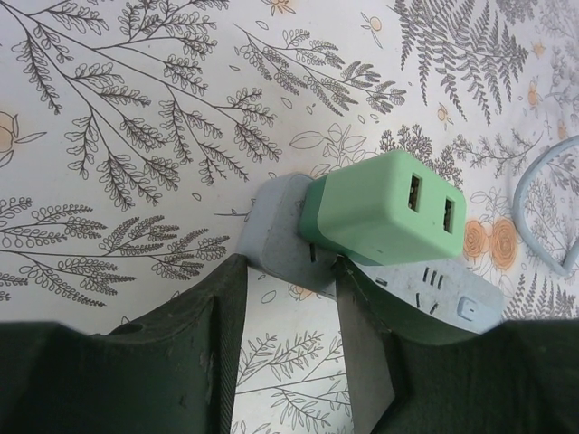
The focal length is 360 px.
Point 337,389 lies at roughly 7.4 inches from the camera.
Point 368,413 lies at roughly 2.9 inches from the camera.
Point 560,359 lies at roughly 1.2 inches from the camera.
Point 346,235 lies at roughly 4.8 inches from the camera.
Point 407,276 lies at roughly 6.8 inches from the camera.
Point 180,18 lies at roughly 5.8 inches from the camera.
